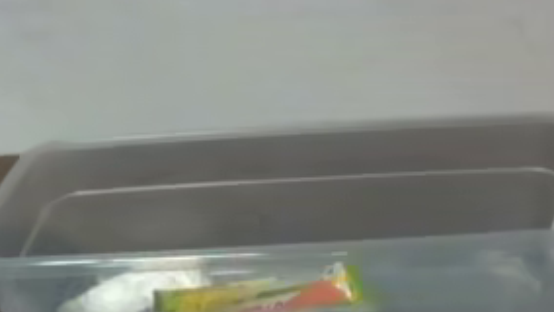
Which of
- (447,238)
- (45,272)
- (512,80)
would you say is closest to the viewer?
(45,272)

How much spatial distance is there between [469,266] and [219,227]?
154 mm

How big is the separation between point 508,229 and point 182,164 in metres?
0.202

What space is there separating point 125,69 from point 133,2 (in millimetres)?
60

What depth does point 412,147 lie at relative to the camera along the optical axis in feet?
1.223

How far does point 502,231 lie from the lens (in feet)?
1.292

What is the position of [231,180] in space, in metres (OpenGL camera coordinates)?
(-0.027, -0.015, -0.372)

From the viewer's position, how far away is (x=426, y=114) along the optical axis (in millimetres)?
625

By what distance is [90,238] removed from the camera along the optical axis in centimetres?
37.0

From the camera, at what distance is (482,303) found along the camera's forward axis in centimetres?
36.3

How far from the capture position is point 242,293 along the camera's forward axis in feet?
1.021

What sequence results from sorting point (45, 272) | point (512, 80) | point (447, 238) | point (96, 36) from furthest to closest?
point (512, 80)
point (96, 36)
point (447, 238)
point (45, 272)

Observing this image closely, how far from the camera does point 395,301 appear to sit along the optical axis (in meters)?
0.362

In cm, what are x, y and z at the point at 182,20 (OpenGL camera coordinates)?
(-8.4, 11.8, -56.7)

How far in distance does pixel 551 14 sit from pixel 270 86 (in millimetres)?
257

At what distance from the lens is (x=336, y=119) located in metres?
0.621

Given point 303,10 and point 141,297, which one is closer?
point 141,297

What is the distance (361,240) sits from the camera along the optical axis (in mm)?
391

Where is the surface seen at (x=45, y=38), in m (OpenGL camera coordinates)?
(-0.206, 0.104, -0.562)

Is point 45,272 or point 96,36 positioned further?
point 96,36

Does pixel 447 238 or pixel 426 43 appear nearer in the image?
pixel 447 238

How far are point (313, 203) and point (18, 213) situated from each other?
0.551 feet

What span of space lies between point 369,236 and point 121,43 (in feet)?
0.997
